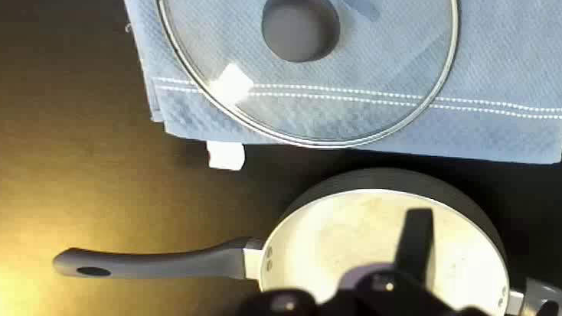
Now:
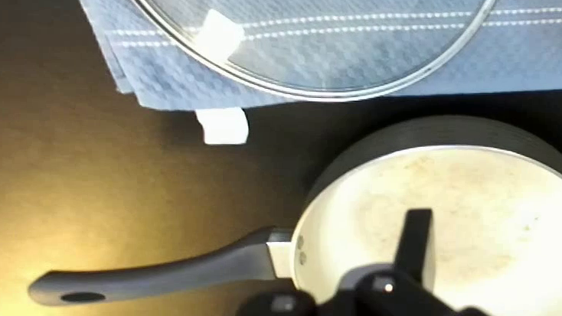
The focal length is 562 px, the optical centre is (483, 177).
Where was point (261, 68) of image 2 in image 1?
[261, 116]
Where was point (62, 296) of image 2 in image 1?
[78, 268]
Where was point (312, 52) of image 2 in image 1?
[301, 110]
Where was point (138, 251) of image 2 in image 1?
[140, 242]
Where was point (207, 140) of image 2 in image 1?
[211, 164]
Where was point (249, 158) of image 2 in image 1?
[240, 182]
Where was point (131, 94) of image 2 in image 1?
[161, 123]
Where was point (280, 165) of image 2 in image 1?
[264, 190]
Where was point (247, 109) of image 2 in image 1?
[246, 145]
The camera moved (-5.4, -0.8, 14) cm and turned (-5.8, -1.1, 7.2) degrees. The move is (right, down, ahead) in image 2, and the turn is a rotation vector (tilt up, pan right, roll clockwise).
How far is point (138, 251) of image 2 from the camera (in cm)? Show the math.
Same point in image 1: (140, 242)
Lens distortion: small
Corrected for the turn = (140, 242) rotated by (5.8, 1.1, -7.2) degrees = (165, 225)
Shift in x = 165 − 138 = 27 px
Pixels from centre = 165 − 483 = -318 px
Depth = (focal length × move right − pixels from centre × move ahead) / shift = (562 × (-5.4) − (-318) × 14) / 27 = (-3034.8 − (-4452)) / 27 = 1417.2 / 27 = 52.5 cm
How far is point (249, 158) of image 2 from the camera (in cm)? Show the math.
Same point in image 1: (240, 182)
Lens distortion: small
Corrected for the turn = (240, 182) rotated by (5.8, 1.1, -7.2) degrees = (251, 155)
Shift in y = 155 − 158 = -3 px, too small to triangulate
Depth ≈ 47.3 cm
